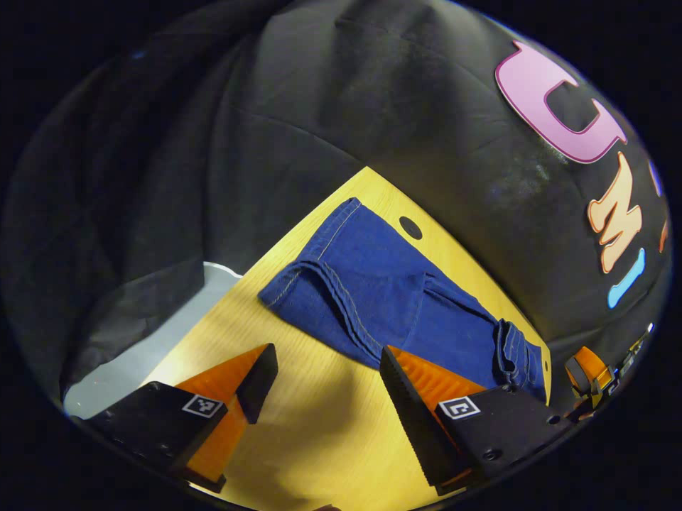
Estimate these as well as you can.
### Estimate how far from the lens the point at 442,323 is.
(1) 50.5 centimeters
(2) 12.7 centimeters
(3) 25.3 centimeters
(3) 25.3 centimeters

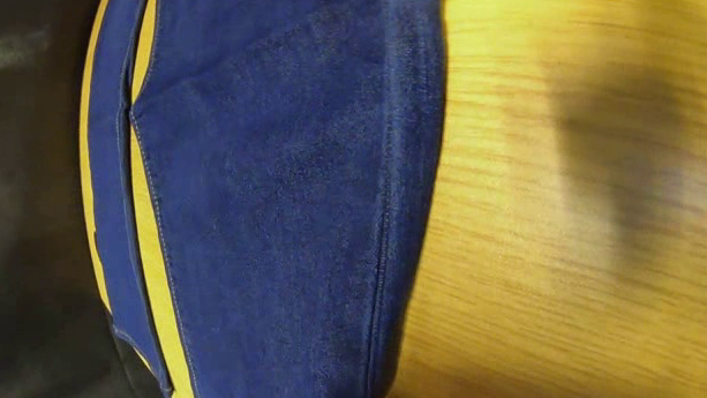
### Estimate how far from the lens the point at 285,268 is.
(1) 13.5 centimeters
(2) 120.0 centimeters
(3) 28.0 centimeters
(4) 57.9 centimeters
(1) 13.5 centimeters

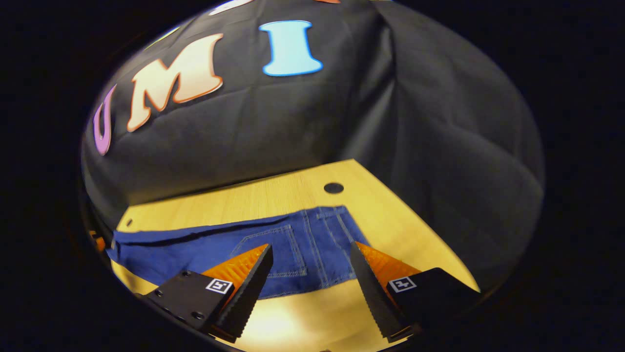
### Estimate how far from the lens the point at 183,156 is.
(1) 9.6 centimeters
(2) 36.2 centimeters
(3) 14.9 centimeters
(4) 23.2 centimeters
(2) 36.2 centimeters

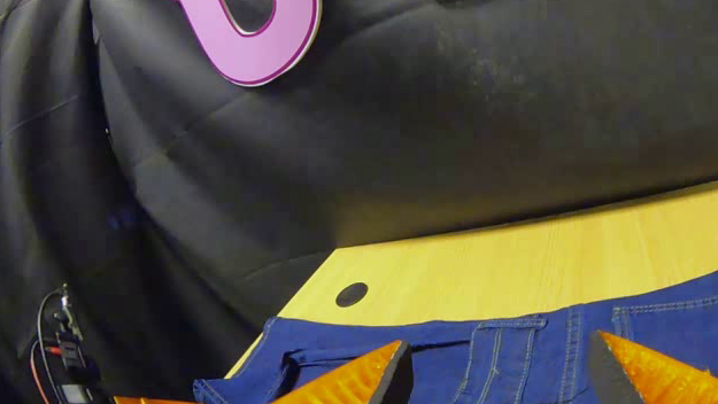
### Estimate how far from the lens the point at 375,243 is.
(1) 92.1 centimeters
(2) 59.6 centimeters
(2) 59.6 centimeters

